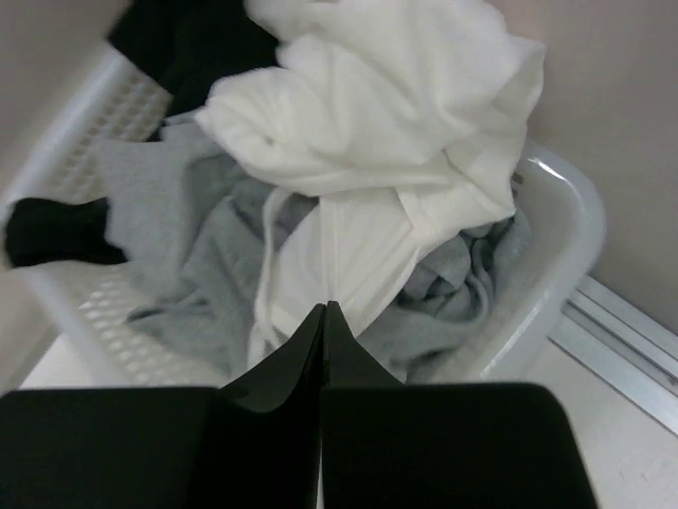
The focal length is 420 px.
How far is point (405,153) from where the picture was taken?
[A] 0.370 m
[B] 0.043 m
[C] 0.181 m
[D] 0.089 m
C

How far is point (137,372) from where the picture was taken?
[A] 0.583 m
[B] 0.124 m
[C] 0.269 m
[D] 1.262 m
C

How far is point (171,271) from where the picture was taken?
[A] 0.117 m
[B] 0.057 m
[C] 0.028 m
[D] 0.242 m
D

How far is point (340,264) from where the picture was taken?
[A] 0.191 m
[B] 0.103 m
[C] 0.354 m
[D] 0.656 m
A

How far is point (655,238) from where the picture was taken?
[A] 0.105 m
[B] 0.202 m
B

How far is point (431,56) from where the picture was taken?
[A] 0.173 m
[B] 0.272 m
A

